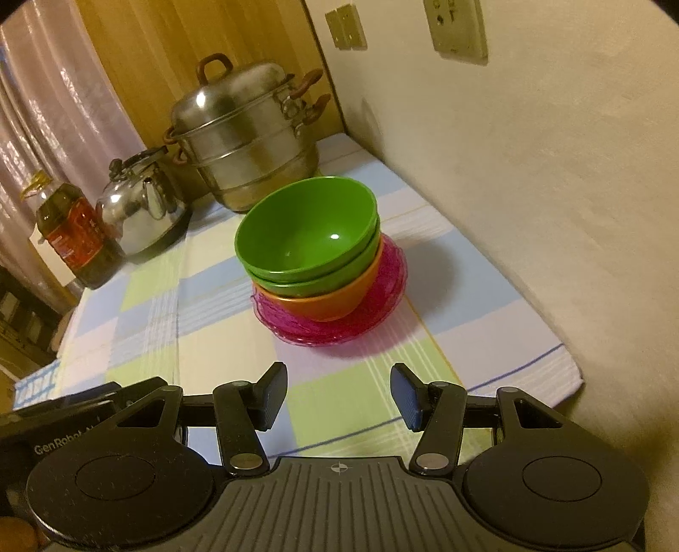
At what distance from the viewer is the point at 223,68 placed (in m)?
0.590

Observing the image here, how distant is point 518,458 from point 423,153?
18.63 inches

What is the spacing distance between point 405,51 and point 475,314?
1.144ft

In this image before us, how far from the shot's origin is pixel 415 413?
91 mm

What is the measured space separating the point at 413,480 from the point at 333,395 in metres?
0.284

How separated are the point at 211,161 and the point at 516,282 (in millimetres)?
556

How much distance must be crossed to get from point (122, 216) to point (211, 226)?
22.4 centimetres

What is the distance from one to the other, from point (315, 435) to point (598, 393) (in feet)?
0.987

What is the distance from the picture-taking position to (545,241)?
25.9 cm

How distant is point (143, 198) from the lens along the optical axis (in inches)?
23.31

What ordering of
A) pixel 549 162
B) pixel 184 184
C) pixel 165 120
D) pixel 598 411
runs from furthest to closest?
pixel 184 184 > pixel 165 120 > pixel 598 411 > pixel 549 162

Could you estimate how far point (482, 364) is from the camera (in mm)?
296

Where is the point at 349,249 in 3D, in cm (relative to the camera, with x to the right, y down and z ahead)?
(1.1, -3.7, 27.2)

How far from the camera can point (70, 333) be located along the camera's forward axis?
1.942 ft

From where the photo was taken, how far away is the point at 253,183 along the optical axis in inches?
22.67

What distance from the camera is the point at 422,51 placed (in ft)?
0.943

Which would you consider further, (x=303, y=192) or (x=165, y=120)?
(x=165, y=120)

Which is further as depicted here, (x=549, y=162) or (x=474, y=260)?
(x=474, y=260)

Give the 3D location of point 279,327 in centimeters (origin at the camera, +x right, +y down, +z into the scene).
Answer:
(-6.5, 3.9, 35.5)

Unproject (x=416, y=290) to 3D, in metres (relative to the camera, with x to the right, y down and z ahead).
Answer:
(0.098, -0.003, 0.384)

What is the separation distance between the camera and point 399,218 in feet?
1.596

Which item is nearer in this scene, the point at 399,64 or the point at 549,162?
the point at 549,162

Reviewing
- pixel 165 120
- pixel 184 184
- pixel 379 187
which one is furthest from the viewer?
pixel 184 184
